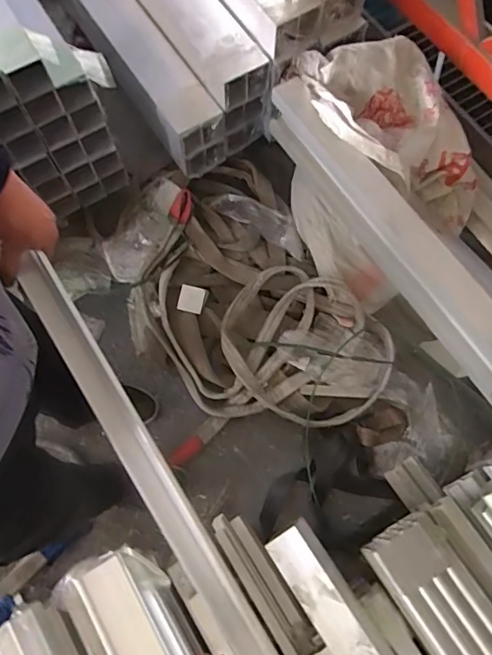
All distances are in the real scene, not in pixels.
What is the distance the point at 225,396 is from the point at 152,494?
71.6 cm

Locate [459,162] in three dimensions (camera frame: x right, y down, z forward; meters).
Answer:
(0.522, -0.404, 1.180)

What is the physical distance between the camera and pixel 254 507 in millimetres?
1251

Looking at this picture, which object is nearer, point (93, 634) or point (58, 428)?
point (93, 634)

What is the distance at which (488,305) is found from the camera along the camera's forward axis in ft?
3.371

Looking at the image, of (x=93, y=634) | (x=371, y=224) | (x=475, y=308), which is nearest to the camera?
(x=93, y=634)

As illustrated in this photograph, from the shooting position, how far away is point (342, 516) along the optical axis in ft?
4.003

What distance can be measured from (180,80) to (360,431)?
105.7 cm

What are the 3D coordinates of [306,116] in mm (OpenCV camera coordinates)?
(145, -502, 1152)

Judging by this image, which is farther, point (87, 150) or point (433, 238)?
point (87, 150)

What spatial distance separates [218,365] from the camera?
132.2 centimetres

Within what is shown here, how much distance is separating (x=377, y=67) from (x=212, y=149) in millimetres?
481

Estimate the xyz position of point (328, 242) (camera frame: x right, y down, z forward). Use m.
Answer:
(0.218, -0.226, 1.279)

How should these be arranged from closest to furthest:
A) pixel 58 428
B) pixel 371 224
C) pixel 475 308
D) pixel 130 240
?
pixel 475 308, pixel 371 224, pixel 58 428, pixel 130 240

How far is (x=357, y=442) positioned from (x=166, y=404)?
1.718ft

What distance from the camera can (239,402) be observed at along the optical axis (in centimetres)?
128.9

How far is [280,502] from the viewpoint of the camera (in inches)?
48.65

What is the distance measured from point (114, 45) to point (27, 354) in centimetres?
120.4

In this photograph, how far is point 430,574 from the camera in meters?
0.898

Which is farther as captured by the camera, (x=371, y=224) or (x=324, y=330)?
(x=324, y=330)

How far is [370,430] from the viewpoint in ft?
4.158

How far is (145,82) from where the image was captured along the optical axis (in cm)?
132.3

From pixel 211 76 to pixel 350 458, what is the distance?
1.044 meters
